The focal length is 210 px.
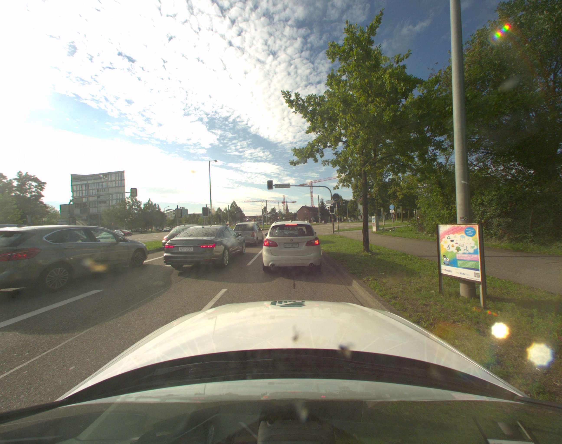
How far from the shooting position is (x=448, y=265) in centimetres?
358

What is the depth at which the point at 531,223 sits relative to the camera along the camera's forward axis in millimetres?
7090

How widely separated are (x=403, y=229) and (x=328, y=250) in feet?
48.4

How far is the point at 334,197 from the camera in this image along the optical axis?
17.2 metres

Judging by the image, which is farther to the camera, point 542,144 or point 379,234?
point 379,234

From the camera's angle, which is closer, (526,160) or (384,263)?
(384,263)

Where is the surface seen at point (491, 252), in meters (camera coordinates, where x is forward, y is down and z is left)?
(6.88, 1.03, -6.76)

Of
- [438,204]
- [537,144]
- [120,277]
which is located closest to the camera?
[120,277]

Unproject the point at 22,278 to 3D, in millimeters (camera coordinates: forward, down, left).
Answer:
(4402, 1200, 5492)

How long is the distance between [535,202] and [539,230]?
906mm

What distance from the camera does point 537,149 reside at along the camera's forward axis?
678 cm

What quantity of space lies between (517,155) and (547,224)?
2.33m

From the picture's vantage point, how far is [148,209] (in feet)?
252

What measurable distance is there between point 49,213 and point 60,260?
67.6 m

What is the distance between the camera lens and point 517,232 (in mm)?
7921

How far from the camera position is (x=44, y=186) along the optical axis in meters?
50.8

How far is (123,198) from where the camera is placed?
6856 centimetres

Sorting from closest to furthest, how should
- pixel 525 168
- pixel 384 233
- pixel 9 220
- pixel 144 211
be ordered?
pixel 525 168 < pixel 384 233 < pixel 9 220 < pixel 144 211

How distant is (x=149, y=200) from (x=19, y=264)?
3415 inches

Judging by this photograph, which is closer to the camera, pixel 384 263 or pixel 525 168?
pixel 384 263

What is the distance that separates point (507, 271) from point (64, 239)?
11.6 metres

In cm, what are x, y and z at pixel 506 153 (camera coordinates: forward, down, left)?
(727, -229, -767)

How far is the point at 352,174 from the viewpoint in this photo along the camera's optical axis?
32.2ft
